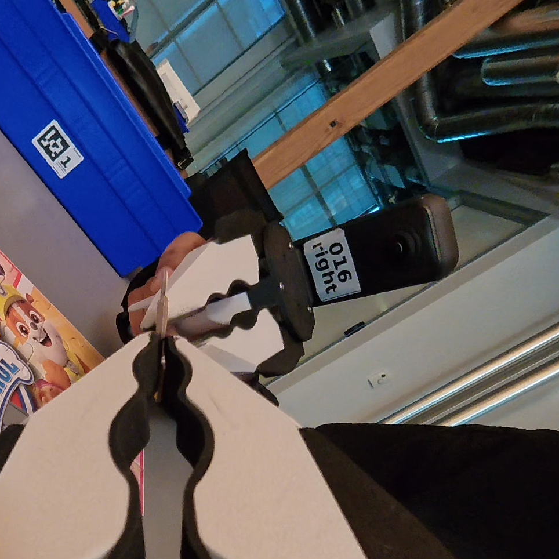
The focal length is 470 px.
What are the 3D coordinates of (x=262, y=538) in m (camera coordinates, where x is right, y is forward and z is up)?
(-0.003, 0.066, -0.041)

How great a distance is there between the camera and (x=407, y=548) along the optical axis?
7.0 cm

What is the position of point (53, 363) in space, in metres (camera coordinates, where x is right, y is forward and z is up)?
(-0.130, 0.241, -0.049)

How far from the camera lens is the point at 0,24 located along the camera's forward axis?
1.305 feet

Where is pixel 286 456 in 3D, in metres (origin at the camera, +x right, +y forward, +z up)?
(0.001, 0.085, -0.034)

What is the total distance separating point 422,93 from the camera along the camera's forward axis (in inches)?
168.31

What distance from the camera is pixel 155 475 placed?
0.888ft

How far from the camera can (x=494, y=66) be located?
10.874 ft

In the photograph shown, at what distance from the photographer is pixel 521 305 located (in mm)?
3406

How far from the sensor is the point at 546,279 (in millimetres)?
3395

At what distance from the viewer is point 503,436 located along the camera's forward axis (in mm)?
438

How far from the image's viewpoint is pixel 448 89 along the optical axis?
4.312m
